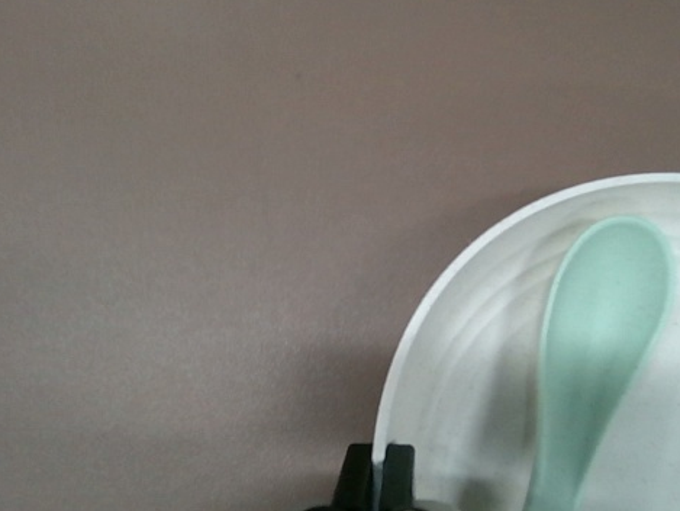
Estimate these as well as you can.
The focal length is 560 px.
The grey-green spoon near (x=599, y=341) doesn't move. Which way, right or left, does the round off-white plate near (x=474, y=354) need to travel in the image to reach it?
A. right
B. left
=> A.
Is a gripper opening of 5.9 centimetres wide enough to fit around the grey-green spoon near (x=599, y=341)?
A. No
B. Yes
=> B.
